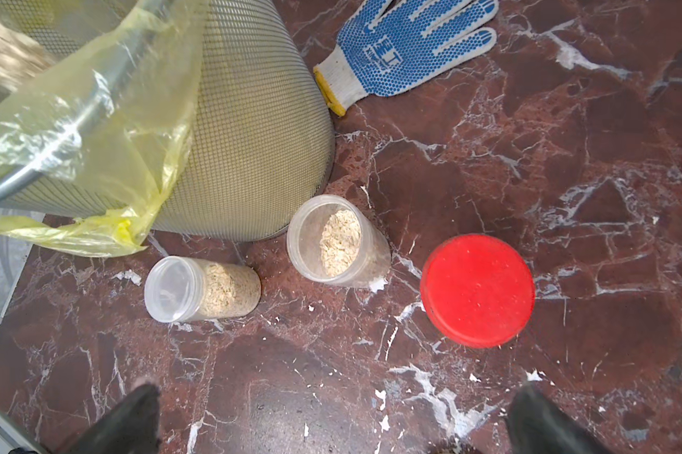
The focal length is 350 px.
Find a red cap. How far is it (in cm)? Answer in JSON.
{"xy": [476, 283], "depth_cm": 22.2}
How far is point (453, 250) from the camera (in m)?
0.232
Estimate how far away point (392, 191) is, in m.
0.390
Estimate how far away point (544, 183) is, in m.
0.342
